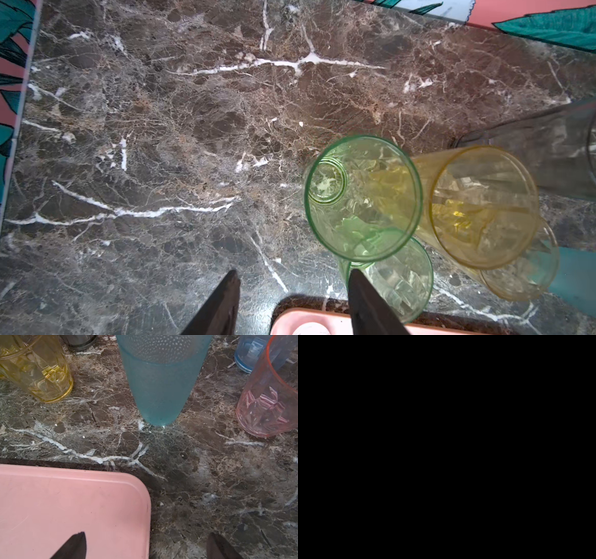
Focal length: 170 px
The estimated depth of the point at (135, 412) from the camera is 246 millimetres.
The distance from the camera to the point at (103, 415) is 246 millimetres.
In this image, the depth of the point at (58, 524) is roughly 197 millimetres.
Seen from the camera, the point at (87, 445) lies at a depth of 232 millimetres.
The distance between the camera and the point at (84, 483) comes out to 212 millimetres.
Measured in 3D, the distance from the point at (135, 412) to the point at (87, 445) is 79 millimetres.
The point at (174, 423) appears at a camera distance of 238 millimetres.
